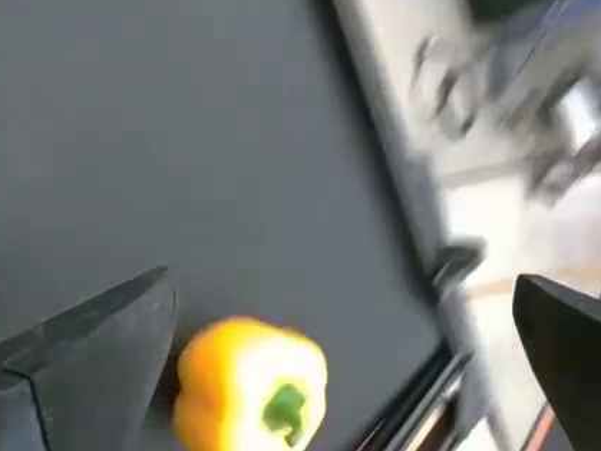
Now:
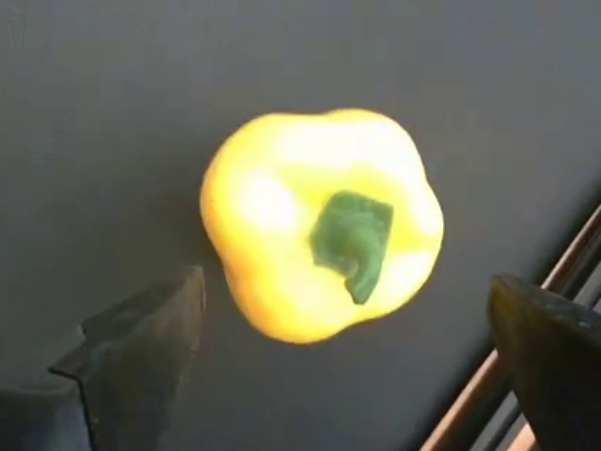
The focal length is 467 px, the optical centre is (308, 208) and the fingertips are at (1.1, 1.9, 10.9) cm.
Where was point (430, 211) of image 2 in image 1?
[318, 409]
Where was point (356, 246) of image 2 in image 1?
[292, 415]
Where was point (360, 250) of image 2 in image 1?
[295, 418]
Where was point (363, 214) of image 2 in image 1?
[295, 399]
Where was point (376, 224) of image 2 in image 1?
[298, 407]
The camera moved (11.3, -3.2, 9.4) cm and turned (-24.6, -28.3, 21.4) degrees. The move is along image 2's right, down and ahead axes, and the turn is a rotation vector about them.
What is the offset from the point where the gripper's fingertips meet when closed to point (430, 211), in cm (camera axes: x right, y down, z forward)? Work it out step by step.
Same point in image 1: (318, 409)
Lens distortion: small
Without the rotation = (318, 409) rotated by (24.6, 28.3, -21.4) degrees = (604, 147)
Disparity in x = 604 - 430 = 174 px
Pixels from centre = 604 - 308 = 296 px
Depth = (focal length × move right - pixels from centre × move ahead) / disparity = (467 × 11.3 - 296 × 9.4) / 174 = (5277.1 - 2782.4) / 174 = 2494.7 / 174 = 14.3 cm
Right of the camera = (x - centre x) × depth / focal length = (430 - 308) × 14.3 / 467 = 3.7 cm
Down from the camera = (y - centre y) × depth / focal length = (211 - 208) × 14.3 / 467 = 0.1 cm
Offset = (right, down, depth) - fingertips = (3.7, 0.1, 14.3) - (1.1, 1.9, 10.9) = (2.6, -1.8, 3.4) cm
Between the fingers? no
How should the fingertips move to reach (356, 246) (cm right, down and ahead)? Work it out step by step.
Same point in image 1: (292, 415)
Lens distortion: small
Without the rotation = (292, 415) rotated by (24.6, 28.3, -21.4) degrees = (574, 161)
Disparity in x = 574 - 356 = 218 px
Pixels from centre = 574 - 308 = 266 px
Depth = (focal length × move right - pixels from centre × move ahead) / disparity = (467 × 11.3 - 266 × 9.4) / 218 = (5277.1 - 2500.4) / 218 = 2776.7 / 218 = 12.7 cm
Right of the camera = (x - centre x) × depth / focal length = (356 - 308) × 12.7 / 467 = 1.3 cm
Down from the camera = (y - centre y) × depth / focal length = (246 - 208) × 12.7 / 467 = 1.0 cm
Offset = (right, down, depth) - fingertips = (1.3, 1.0, 12.7) - (1.1, 1.9, 10.9) = (0.2, -0.9, 1.8) cm
Between the fingers? no
